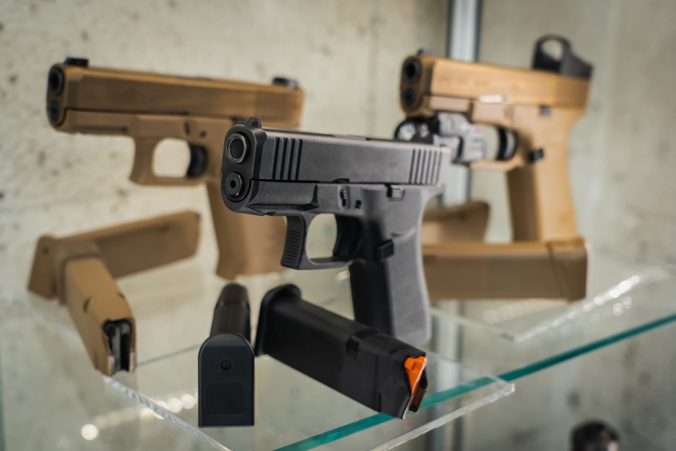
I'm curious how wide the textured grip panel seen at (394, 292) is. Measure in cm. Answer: approximately 4.4 centimetres
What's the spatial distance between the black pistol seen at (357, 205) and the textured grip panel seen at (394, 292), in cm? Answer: approximately 6.2 centimetres
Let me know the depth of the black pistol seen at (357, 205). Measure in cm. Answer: approximately 50.1 centimetres
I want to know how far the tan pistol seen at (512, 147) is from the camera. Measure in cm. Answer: approximately 70.1 centimetres
